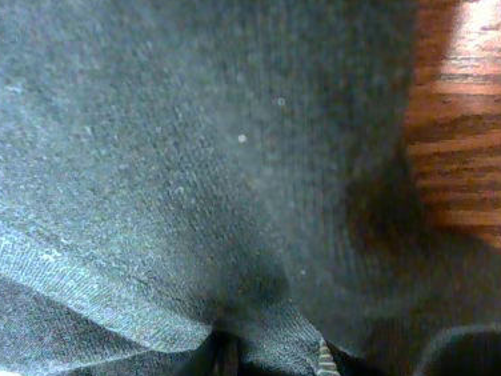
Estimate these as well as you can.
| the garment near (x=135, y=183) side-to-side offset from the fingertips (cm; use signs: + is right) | -2.5 |
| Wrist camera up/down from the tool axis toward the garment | up |
